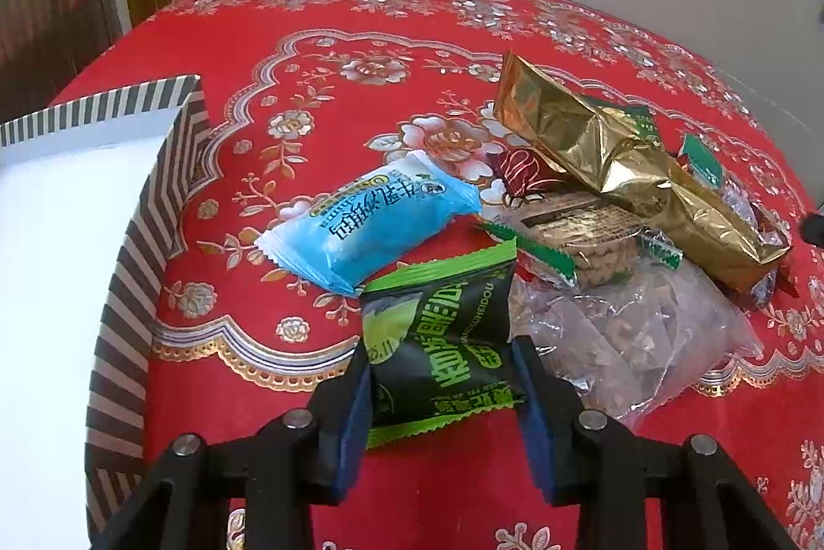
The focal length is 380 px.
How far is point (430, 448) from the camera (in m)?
0.117
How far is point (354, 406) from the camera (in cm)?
8.4
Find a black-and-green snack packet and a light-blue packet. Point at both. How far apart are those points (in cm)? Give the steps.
Black-and-green snack packet: pixel (441, 333), depth ≈ 10.4 cm
Light-blue packet: pixel (373, 221), depth ≈ 14.0 cm
Offset in the image plane ≈ 4.2 cm
Depth offset = 14.0 − 10.4 = 3.6 cm
Total distance = √(offset in the image plane² + depth offset²) = √(4.2² + 3.6²) = 5.5 cm
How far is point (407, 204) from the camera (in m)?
0.147
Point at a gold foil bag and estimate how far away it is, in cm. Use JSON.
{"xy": [628, 171], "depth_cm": 15.7}
